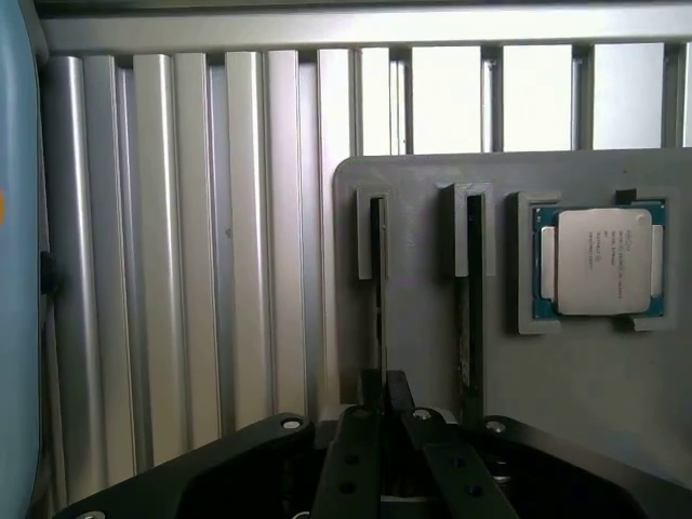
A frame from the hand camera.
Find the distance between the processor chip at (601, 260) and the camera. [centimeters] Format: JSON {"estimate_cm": 16.6}
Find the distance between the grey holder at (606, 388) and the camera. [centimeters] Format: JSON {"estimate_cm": 18.3}
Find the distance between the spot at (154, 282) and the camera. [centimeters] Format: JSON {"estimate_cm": 19.1}
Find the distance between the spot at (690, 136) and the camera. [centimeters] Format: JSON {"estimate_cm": 18.5}
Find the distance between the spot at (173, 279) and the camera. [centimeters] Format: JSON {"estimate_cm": 19.1}
